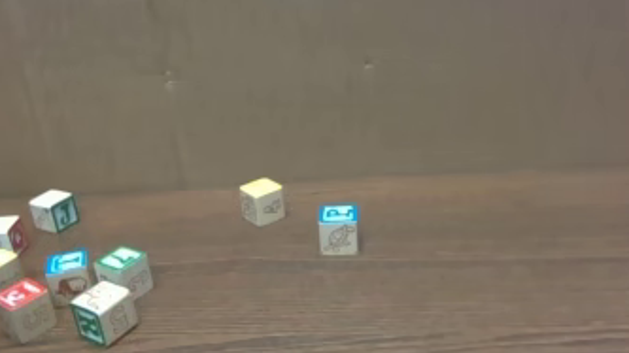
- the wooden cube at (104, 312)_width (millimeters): 44
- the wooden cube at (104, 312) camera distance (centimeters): 40.7
